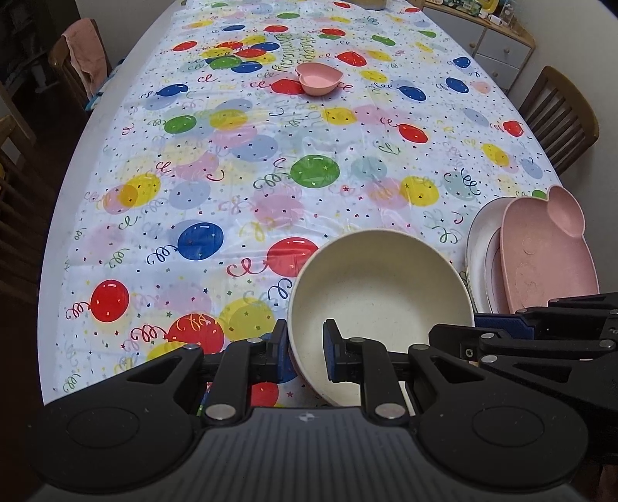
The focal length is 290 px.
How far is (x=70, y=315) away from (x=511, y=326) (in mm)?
364

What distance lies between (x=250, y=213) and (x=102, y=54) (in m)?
1.13

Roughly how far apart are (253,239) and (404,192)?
0.17 m

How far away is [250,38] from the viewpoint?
41.9 cm

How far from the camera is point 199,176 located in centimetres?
28.5

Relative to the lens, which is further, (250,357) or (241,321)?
(241,321)

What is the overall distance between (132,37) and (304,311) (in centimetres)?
129.8

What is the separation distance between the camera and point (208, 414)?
58 mm

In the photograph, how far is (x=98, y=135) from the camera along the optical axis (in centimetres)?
30.9

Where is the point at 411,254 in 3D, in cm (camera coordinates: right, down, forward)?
(6.5, -0.2, 17.1)

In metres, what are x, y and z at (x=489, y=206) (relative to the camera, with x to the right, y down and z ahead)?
(0.190, -0.053, 0.252)

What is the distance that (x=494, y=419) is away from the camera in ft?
0.16

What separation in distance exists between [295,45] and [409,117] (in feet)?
0.82

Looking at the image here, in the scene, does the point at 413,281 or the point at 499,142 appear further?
the point at 499,142

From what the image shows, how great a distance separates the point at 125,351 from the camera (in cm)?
21.0

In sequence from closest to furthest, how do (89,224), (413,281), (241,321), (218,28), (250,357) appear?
1. (250,357)
2. (413,281)
3. (241,321)
4. (89,224)
5. (218,28)

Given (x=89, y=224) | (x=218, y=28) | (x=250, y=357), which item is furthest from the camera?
(x=218, y=28)

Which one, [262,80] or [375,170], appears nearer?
[375,170]

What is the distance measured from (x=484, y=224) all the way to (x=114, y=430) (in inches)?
12.23

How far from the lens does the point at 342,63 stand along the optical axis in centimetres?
38.7

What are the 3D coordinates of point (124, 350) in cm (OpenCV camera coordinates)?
(-16.0, 8.2, 21.0)

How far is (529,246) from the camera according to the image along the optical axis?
0.25m

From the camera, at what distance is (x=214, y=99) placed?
33.7 centimetres
